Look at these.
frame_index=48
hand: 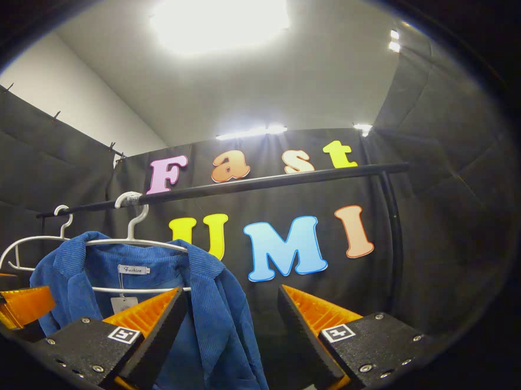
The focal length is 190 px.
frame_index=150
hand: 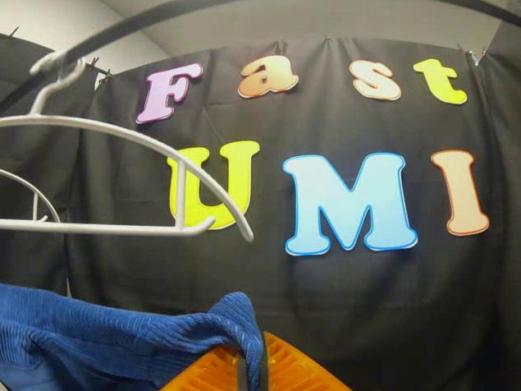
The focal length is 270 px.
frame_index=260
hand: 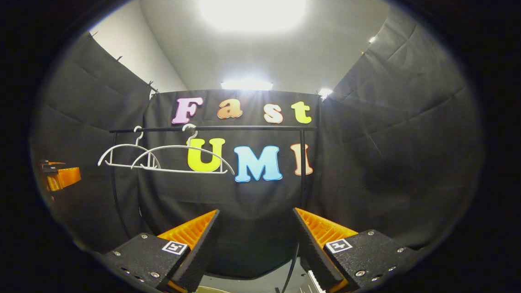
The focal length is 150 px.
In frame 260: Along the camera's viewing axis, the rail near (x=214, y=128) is 49cm out.
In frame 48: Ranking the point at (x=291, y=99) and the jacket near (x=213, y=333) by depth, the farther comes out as the point at (x=291, y=99).
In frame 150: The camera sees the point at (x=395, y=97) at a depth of 77cm.
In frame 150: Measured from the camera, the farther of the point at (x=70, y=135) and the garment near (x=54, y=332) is the point at (x=70, y=135).
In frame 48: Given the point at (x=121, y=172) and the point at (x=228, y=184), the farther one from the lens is the point at (x=121, y=172).
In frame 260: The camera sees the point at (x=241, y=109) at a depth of 129cm.
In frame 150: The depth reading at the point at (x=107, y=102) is 105cm.
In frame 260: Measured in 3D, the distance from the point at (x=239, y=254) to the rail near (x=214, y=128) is 104cm.
